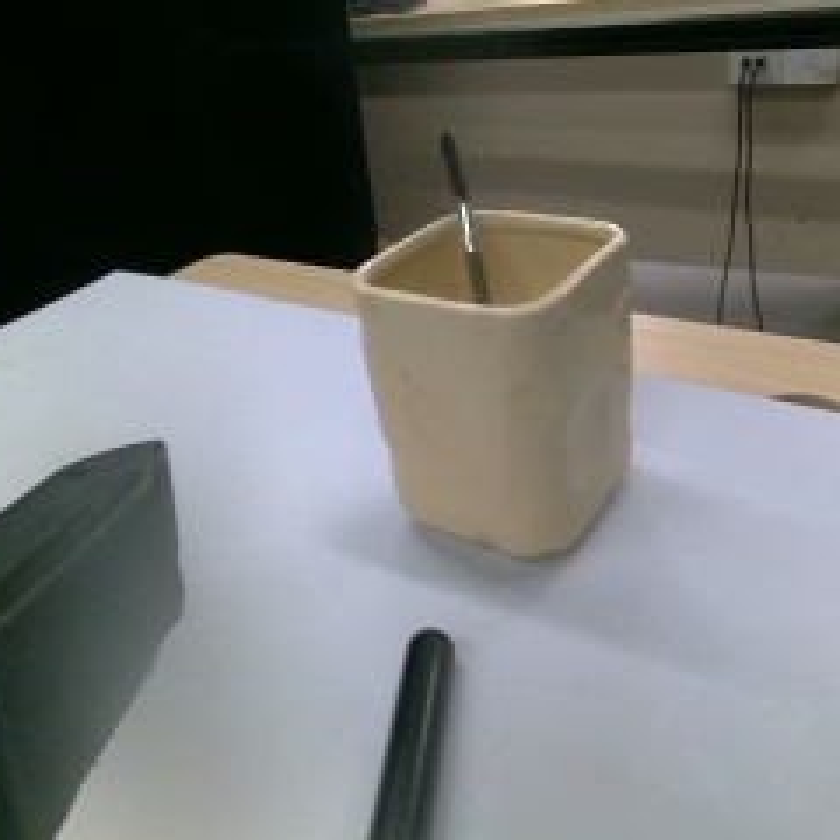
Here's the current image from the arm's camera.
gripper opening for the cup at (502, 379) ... 9.4 centimeters
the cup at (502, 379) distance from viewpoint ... 24.1 centimeters
